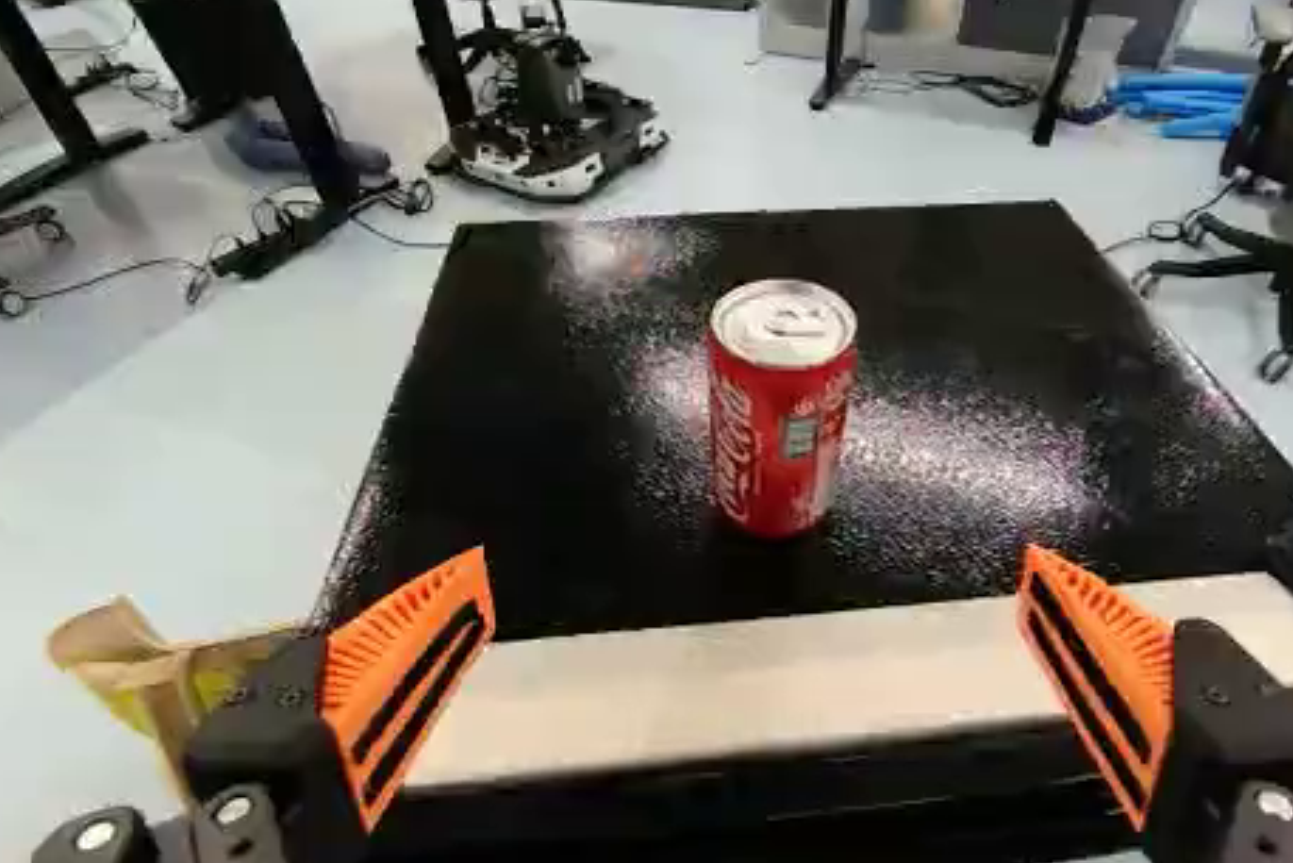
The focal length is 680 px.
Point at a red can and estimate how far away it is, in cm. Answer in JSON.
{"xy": [782, 335], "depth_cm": 25.5}
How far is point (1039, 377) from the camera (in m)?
0.393
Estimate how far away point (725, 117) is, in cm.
267.6
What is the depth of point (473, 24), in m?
3.484
